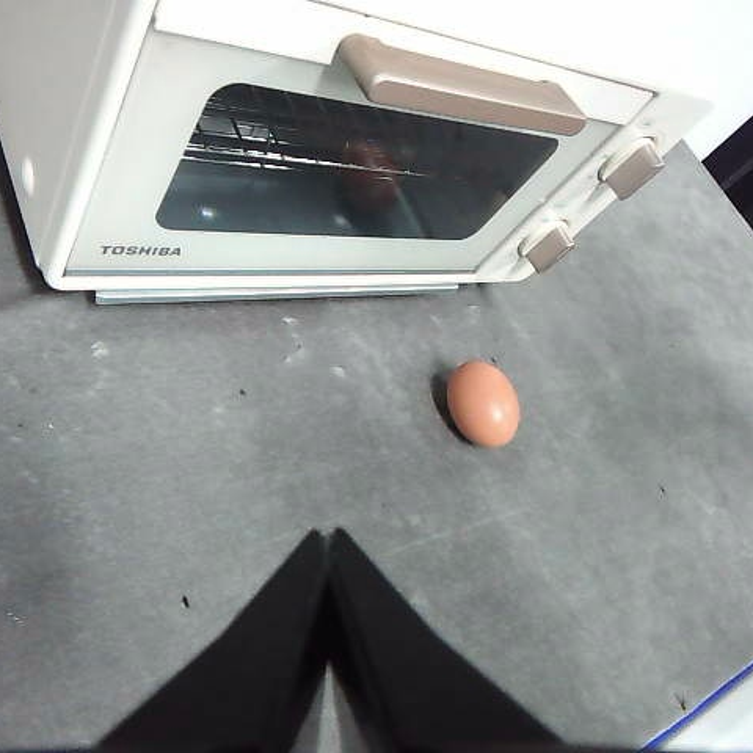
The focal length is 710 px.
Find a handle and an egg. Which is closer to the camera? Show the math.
Handle: pixel (396, 77), depth ≈ 26.9 cm
Egg: pixel (482, 400), depth ≈ 46.2 cm
Compare the depths: 26.9 < 46.2
Closer: handle
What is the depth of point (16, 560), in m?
0.300
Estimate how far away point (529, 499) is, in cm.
47.5
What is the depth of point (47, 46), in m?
0.301
